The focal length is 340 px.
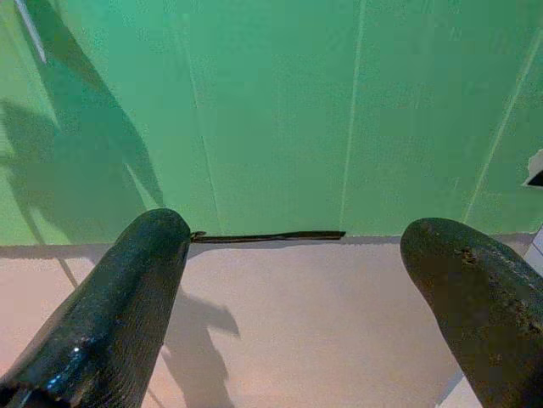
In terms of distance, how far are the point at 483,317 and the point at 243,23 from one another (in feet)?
0.722

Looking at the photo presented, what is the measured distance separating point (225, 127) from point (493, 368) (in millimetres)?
237

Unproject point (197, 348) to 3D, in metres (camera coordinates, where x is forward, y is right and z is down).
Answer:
(0.493, -0.107, 0.212)

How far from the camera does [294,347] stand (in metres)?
0.477

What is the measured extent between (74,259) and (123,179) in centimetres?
13.9

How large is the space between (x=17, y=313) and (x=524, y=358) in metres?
0.553

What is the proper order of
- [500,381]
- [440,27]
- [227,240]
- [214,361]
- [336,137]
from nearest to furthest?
[500,381] → [440,27] → [336,137] → [227,240] → [214,361]

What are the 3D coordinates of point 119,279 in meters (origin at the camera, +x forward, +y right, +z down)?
(0.067, -0.030, 0.015)

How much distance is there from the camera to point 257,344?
18.79 inches

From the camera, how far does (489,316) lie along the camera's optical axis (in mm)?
68

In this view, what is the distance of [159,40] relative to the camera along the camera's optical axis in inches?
9.28

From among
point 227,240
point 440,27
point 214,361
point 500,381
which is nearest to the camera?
point 500,381

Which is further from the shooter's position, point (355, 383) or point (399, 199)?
point (355, 383)

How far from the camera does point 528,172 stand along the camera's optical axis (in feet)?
0.931

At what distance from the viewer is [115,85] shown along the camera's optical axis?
25.6 centimetres

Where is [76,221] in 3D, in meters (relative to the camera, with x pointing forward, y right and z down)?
(0.341, -0.194, 0.021)

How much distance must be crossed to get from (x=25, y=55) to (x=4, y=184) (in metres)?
0.134

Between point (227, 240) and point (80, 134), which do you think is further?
point (227, 240)

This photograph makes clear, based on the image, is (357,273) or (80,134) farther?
(357,273)

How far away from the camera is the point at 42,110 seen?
0.888ft

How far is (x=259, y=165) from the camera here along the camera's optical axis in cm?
29.3

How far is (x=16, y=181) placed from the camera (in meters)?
0.315

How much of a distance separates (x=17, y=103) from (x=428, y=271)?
313mm
